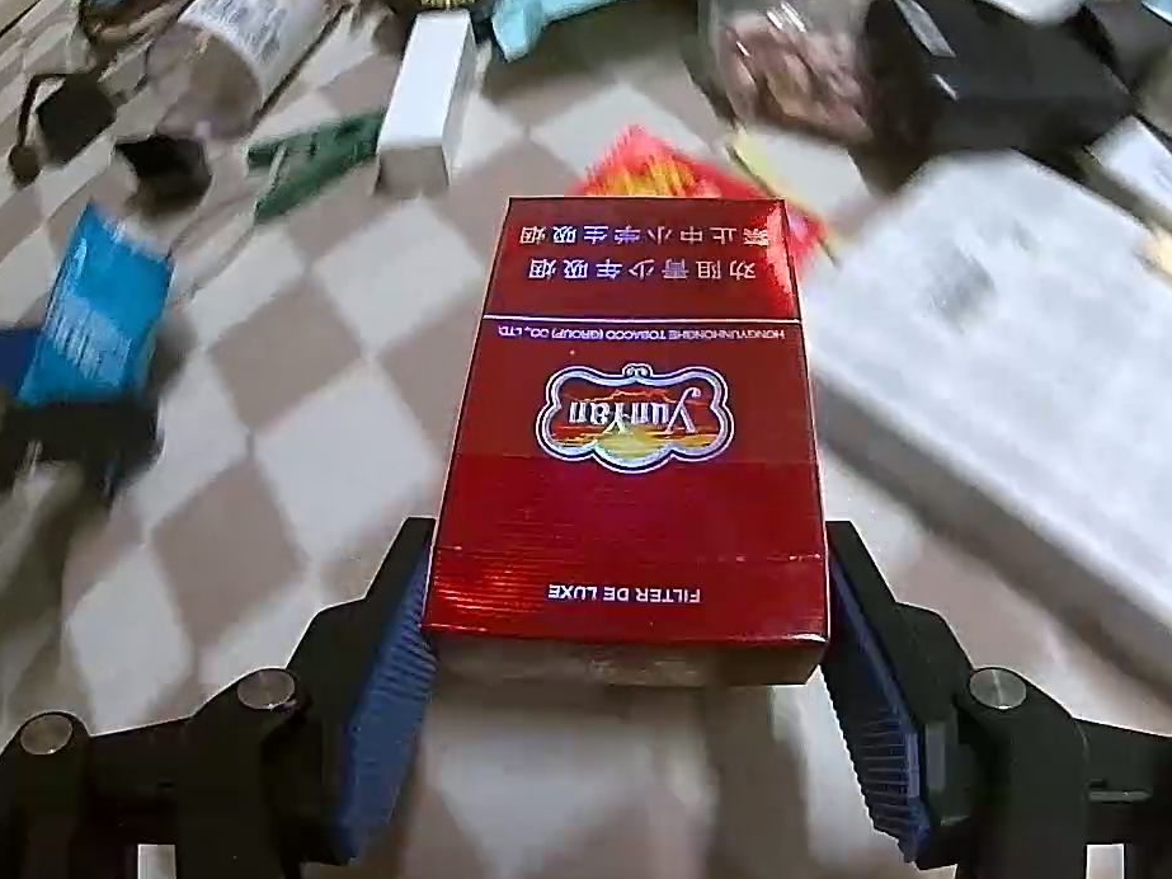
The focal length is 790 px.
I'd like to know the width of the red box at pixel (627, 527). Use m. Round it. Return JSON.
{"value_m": 0.05}
